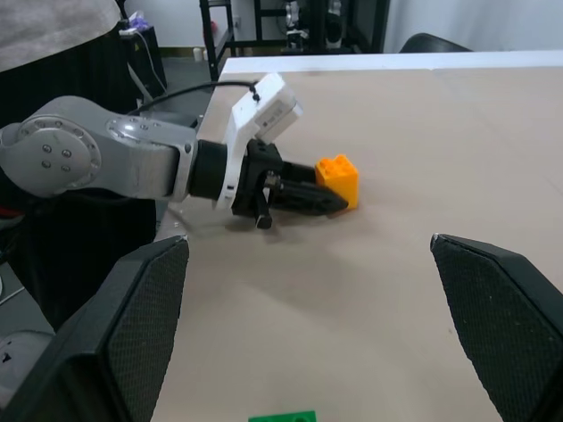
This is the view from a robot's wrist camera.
Question: Tell me the distance between the camera and the point at <442, 237>. Report lengths in metres. Round it. Tell me briefly.
Answer: About 0.10 metres.

Question: I'd like to know which is nearer the camera: the point at <342, 356> or the yellow cube seen at <340, 178>. Tell me briefly.
Answer: Should be the point at <342, 356>.

Question: Would you say the point at <223, 178> sits under 0.2 metres away from the camera?
Answer: No.

Question: What's the depth to the point at <487, 352> (metres)? Round it. Tell me briefly.
Answer: Around 0.08 metres.

Question: Of the point at <214, 215> and the point at <260, 396>, is the latter farther from the camera?
Answer: No.

Question: What's the distance between the yellow cube seen at <340, 178> and the point at <214, 215> (metres)? Round it. Tell me briefly.
Answer: Close to 0.12 metres.

